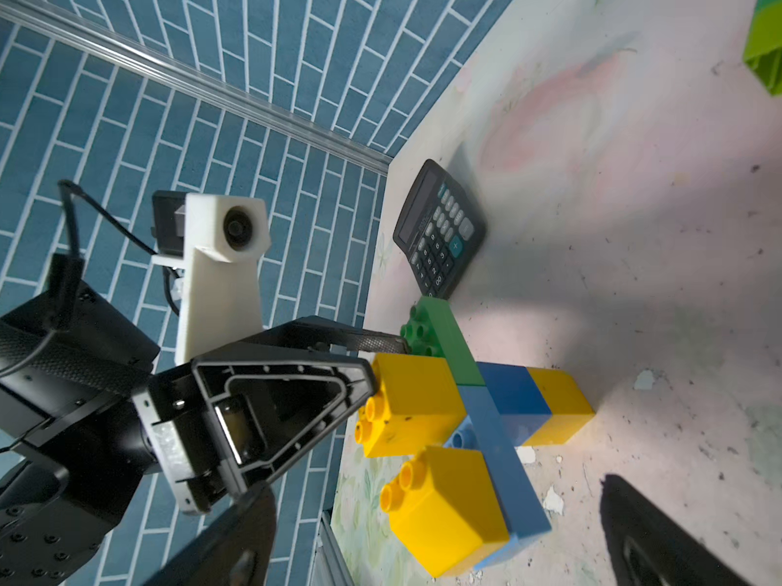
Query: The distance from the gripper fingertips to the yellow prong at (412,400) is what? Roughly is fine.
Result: Around 2 in.
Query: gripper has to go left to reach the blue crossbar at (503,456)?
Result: No.
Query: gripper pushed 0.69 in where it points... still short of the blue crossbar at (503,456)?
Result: Yes.
